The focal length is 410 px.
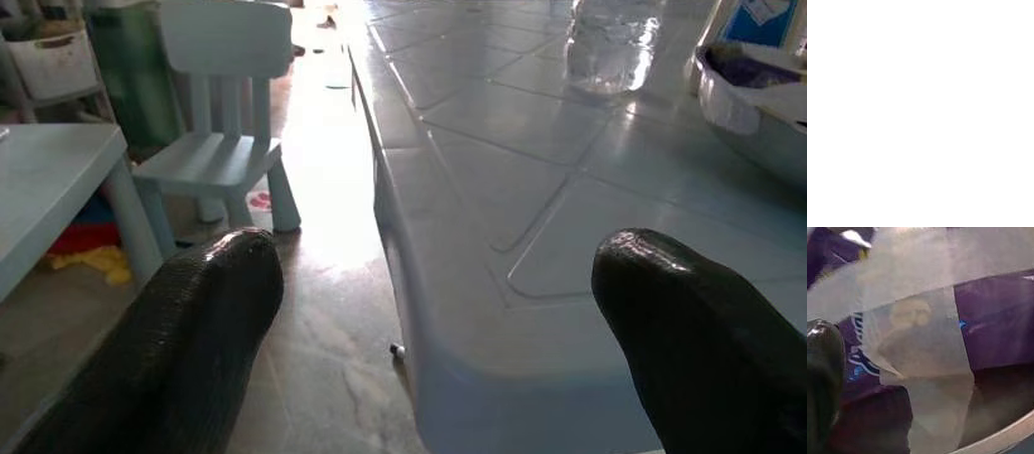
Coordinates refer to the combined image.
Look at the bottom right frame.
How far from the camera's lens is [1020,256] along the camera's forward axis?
0.406 ft

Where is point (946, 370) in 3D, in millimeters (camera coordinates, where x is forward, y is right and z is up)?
(128, 8, -9)

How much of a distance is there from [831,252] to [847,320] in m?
0.061

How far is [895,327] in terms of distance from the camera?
0.129 meters

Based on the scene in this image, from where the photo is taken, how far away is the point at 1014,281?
11.9 cm

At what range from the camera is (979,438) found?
4.57 inches

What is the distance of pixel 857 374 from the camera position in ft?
0.441

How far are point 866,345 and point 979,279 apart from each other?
4.2 centimetres

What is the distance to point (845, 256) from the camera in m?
0.181

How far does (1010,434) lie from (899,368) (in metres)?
0.046

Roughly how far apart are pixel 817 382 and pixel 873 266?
7.3 cm

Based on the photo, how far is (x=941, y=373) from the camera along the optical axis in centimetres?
13.0

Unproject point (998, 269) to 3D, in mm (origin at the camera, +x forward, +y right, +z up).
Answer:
(123, 24, 22)

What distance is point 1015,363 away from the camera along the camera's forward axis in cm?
12.2

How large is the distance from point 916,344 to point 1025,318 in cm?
3.4

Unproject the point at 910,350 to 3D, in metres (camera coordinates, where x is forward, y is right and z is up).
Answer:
(0.129, -0.003, -0.003)

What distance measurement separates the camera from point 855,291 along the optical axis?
14.0 centimetres
